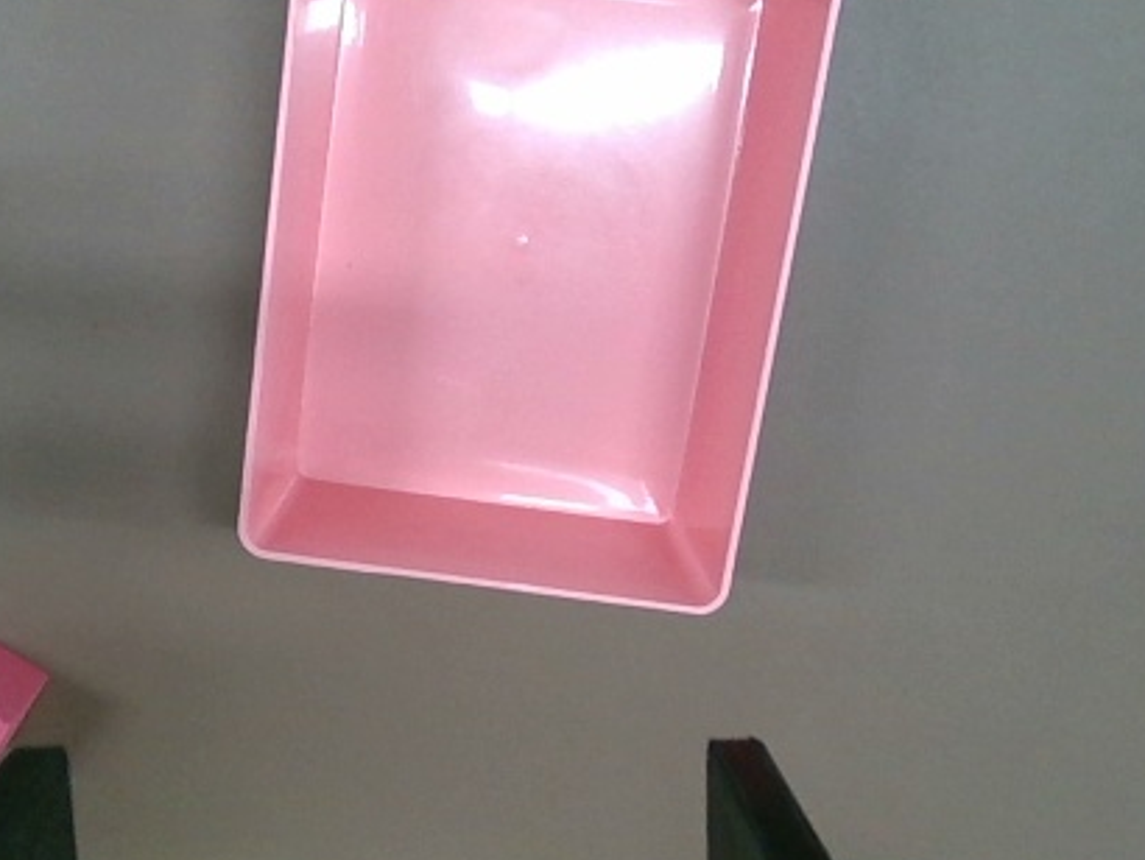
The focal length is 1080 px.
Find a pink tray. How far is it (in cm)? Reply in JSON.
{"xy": [551, 96], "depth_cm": 58.0}
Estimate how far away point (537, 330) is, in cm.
60.5
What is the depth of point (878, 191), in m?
0.587
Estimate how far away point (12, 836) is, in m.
0.130
